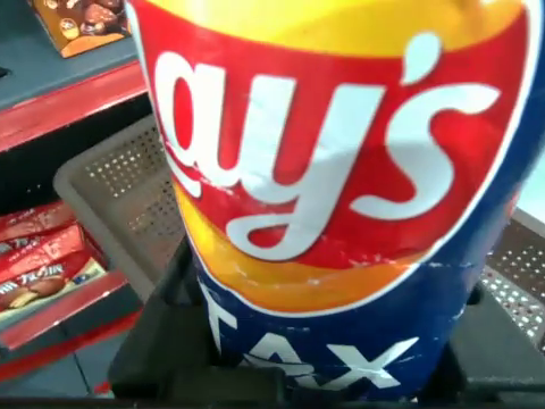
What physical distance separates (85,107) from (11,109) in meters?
0.08

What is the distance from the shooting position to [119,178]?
51.0cm

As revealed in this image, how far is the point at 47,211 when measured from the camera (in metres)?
0.72

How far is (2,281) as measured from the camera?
0.63 m

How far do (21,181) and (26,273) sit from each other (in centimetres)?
22.5

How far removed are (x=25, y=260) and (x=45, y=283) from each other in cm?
5.5

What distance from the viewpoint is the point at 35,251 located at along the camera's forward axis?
2.153 ft

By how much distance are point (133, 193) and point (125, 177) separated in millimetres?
27

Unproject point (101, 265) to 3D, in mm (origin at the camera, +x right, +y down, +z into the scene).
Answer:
(-325, 116, 712)

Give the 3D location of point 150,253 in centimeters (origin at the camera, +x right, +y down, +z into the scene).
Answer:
(-15.7, 6.4, 48.2)

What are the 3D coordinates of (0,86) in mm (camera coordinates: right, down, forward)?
(-330, -143, 455)

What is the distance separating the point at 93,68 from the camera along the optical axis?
0.48m

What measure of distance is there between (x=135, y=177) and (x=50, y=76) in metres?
0.16

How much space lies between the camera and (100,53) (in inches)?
19.33

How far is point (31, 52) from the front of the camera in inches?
19.15

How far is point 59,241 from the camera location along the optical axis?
0.67 meters

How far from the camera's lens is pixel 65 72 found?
0.47 meters

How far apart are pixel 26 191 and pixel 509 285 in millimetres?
881
